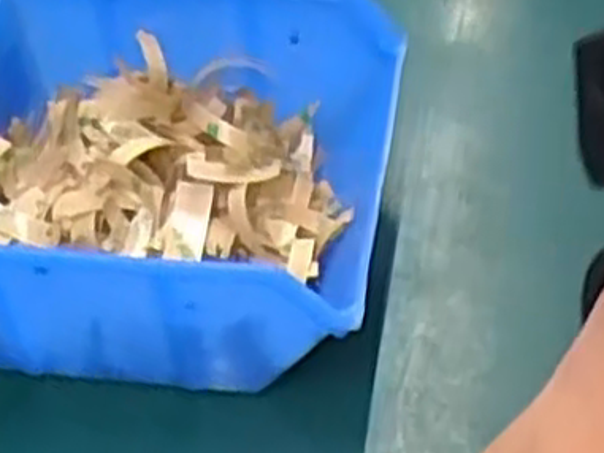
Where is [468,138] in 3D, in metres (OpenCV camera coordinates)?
(0.058, -0.031, 0.383)

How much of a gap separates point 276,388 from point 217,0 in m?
0.124

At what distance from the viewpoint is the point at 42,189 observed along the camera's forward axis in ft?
1.076

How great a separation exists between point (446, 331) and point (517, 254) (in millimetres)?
36

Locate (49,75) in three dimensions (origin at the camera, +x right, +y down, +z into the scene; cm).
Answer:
(-8.3, -5.0, 37.2)

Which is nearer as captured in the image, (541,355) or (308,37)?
(541,355)

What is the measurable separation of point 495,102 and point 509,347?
117mm

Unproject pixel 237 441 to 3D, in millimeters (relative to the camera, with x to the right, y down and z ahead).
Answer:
(-18, 61, 311)

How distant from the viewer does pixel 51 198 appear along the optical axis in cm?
32.9

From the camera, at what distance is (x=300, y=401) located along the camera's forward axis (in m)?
0.317

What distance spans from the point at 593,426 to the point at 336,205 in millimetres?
138

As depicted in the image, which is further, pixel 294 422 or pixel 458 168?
pixel 458 168

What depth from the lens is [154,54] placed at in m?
0.358

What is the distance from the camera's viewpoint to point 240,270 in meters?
0.264

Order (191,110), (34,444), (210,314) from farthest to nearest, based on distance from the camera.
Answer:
(191,110)
(34,444)
(210,314)

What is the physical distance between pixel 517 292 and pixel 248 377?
0.285 feet

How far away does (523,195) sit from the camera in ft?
1.185

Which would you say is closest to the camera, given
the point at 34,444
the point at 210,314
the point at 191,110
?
the point at 210,314

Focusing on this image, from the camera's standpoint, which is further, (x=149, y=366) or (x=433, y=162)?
(x=433, y=162)

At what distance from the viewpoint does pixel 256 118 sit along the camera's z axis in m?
0.353

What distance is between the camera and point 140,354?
307 mm

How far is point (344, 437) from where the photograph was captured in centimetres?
31.1

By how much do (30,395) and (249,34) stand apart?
13.2cm
